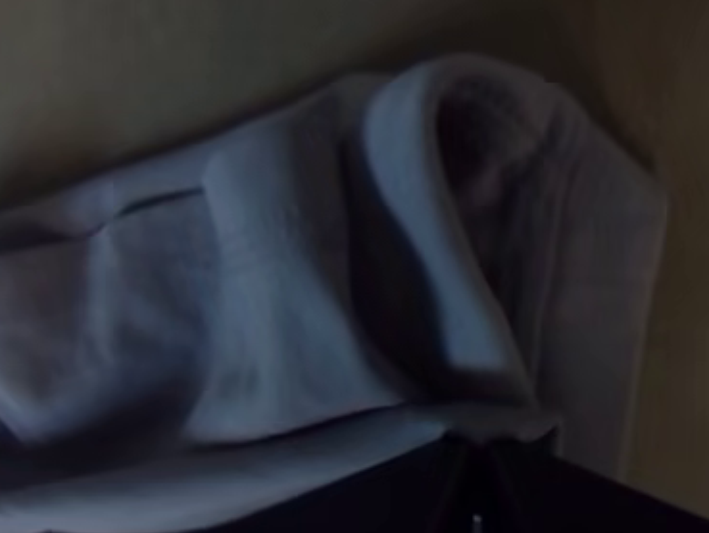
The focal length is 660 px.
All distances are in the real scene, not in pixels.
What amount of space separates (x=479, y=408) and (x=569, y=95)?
5.7cm

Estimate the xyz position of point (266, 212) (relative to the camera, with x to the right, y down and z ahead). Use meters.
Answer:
(-0.015, -0.009, 0.109)

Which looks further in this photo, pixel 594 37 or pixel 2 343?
pixel 2 343

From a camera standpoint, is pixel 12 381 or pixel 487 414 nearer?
pixel 487 414

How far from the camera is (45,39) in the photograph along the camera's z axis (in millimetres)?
150

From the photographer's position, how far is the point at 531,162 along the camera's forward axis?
10.2 cm

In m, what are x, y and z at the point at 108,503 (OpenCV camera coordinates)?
(-0.057, 0.051, 0.134)

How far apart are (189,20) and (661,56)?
97 mm

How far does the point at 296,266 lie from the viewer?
109 mm

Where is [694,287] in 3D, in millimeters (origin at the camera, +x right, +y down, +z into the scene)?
(62, 4, 110)

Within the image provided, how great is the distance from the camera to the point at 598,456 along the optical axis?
0.369 ft

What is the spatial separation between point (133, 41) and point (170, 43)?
0.011m

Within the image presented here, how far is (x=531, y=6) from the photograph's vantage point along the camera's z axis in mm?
109

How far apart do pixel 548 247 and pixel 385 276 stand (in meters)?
0.027

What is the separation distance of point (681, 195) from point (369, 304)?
0.193 ft

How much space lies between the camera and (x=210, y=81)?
5.34 inches

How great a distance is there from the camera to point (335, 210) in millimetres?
108

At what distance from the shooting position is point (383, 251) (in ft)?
0.350

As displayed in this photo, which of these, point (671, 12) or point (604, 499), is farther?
point (671, 12)

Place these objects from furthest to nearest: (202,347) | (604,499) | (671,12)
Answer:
(202,347) → (671,12) → (604,499)

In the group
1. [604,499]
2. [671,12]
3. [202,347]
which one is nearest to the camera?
[604,499]

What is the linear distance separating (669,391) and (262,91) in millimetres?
102

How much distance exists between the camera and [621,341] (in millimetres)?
105
